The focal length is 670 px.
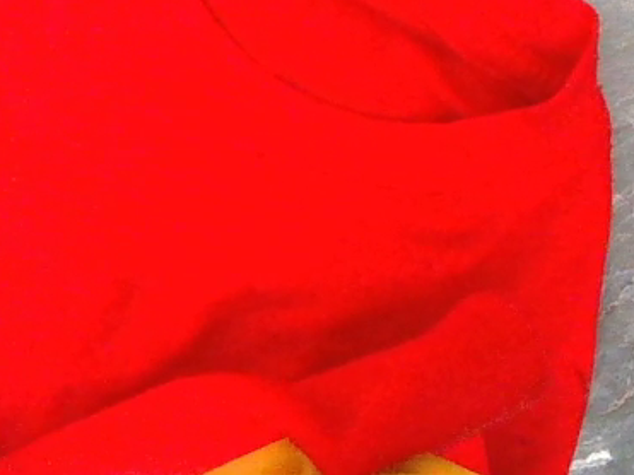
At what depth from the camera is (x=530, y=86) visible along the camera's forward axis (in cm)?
17.8

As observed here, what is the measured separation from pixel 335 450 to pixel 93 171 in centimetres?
16.6

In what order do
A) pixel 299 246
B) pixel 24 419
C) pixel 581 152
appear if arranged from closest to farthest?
pixel 581 152
pixel 299 246
pixel 24 419

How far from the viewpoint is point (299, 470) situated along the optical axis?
0.08m

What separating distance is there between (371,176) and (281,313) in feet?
0.17

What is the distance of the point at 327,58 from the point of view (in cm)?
19.6

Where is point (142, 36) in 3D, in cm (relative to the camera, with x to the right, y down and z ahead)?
(-5.5, -6.3, 21.0)

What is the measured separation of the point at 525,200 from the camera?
0.18 metres

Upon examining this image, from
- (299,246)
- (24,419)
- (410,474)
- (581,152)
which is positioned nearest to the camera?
(410,474)

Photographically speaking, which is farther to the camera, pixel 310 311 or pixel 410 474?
pixel 310 311

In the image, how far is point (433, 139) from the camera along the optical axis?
185 millimetres

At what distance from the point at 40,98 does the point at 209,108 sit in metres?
0.06

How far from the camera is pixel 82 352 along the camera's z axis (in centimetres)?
23.5

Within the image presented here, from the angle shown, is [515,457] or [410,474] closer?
[410,474]

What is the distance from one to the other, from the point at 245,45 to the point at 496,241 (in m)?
0.10

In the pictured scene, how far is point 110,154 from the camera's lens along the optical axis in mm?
219

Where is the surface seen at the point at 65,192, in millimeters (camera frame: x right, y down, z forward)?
(-84, -15, 227)

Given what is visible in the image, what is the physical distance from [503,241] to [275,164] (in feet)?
0.23

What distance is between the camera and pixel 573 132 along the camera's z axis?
175 millimetres

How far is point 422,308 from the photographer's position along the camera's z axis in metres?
0.20

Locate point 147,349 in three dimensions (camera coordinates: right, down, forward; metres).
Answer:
(-0.056, 0.037, 0.227)

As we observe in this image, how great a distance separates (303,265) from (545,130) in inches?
3.21

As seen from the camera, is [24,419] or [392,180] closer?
[392,180]
